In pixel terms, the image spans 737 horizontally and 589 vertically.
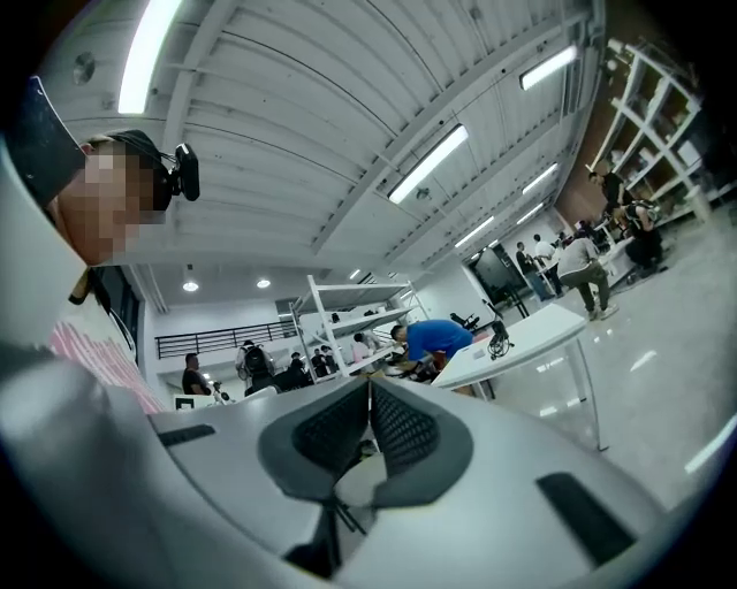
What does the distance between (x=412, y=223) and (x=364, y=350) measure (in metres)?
2.69

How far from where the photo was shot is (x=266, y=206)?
168.1 cm

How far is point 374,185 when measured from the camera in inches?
72.89

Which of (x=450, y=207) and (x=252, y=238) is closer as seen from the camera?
(x=252, y=238)

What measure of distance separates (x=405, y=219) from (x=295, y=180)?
211.4 cm

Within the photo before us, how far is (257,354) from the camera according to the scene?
196.6 centimetres

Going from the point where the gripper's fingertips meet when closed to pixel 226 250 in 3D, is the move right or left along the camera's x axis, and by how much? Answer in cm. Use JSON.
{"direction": "left", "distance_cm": 164.5}

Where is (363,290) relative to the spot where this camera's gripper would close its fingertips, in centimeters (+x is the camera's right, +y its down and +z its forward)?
(-7.2, -6.3, 225.1)

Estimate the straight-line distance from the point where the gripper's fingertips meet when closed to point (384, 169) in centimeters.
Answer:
212.0

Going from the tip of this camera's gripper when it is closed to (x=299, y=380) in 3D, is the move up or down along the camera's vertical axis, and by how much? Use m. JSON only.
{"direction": "down", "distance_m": 0.808}

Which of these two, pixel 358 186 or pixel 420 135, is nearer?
pixel 420 135

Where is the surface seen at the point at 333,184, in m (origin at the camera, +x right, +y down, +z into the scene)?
(-0.424, -1.270, 1.848)

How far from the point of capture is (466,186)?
107.80 inches

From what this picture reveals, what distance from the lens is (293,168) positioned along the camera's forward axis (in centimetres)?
145.2

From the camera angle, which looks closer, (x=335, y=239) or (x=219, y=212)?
(x=219, y=212)

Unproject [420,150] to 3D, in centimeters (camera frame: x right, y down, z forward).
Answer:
(66.1, -180.3, 179.9)

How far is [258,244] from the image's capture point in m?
1.99

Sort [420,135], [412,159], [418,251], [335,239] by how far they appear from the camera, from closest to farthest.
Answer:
[420,135] < [412,159] < [335,239] < [418,251]

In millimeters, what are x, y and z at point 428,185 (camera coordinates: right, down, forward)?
(968, -1709, 2468)

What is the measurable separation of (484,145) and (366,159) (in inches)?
79.55

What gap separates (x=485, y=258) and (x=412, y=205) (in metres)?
1.69

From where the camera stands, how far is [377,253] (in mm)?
3812

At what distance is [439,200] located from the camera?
2915mm

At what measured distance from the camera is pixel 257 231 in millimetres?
1902

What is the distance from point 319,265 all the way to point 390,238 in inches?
62.28

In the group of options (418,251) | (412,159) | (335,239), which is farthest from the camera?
(418,251)

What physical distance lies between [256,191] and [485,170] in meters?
3.69
